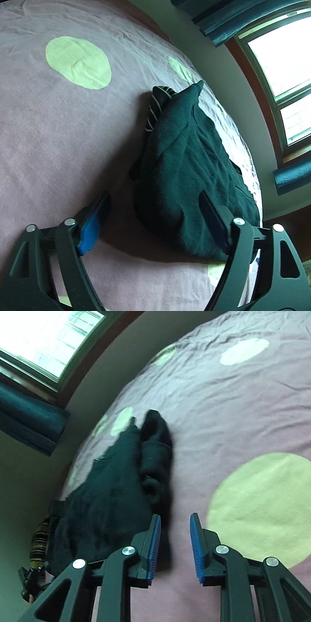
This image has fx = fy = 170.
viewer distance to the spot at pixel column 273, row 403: 13.2 centimeters
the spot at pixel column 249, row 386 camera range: 17.1 centimeters
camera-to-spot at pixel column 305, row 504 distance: 7.8 centimeters
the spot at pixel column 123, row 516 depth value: 17.2 centimeters
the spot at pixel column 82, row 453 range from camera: 68.6 centimeters
